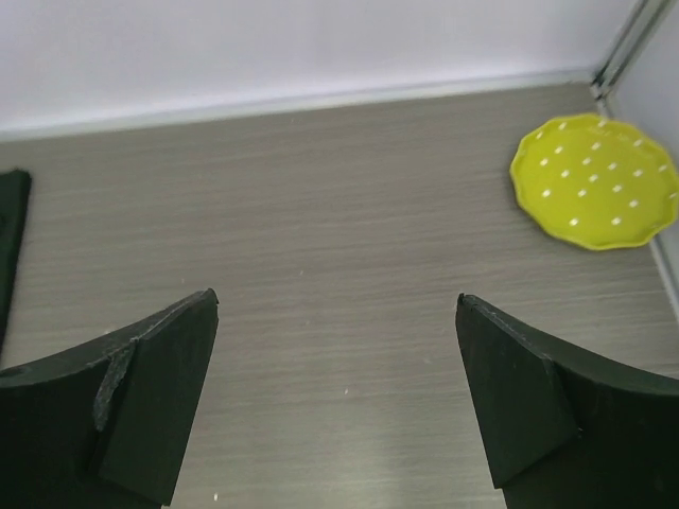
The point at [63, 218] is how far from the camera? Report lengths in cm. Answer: 59.0cm
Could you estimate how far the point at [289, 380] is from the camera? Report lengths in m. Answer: 0.471m
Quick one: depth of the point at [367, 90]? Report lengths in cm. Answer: 63.3cm
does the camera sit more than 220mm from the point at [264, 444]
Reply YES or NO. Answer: YES
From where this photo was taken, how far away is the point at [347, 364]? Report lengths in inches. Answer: 18.5in
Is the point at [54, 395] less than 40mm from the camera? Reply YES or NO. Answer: NO
